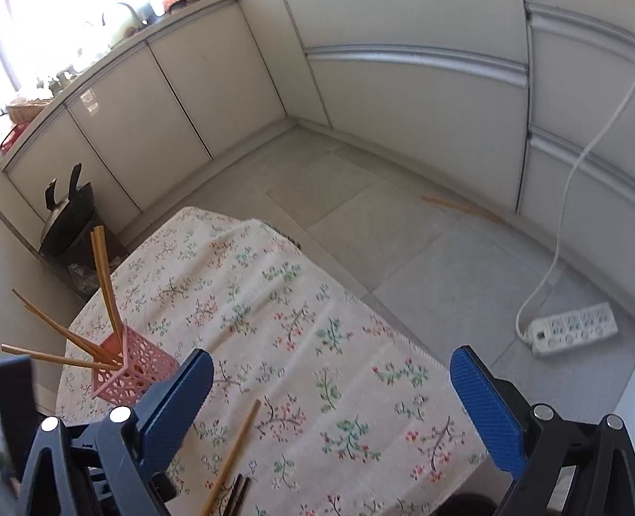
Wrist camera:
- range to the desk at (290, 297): 353 mm
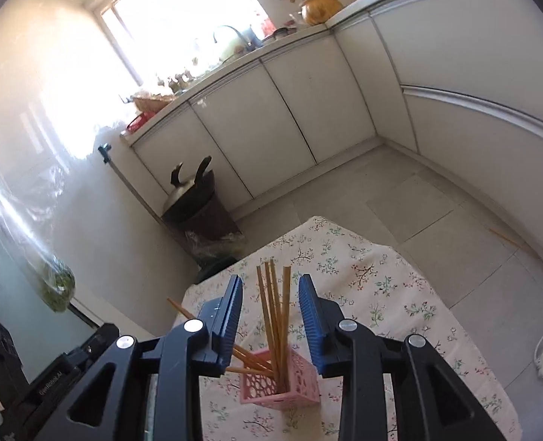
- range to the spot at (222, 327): 81 mm
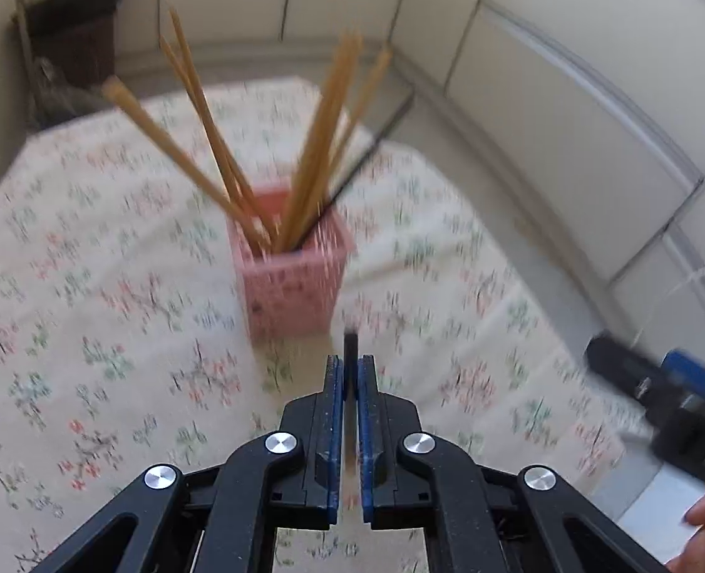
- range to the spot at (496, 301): 373 mm
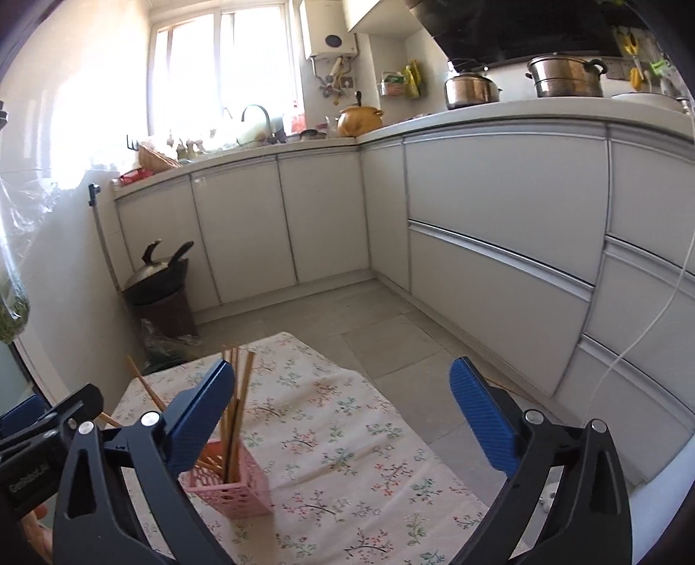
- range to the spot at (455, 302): 841 mm
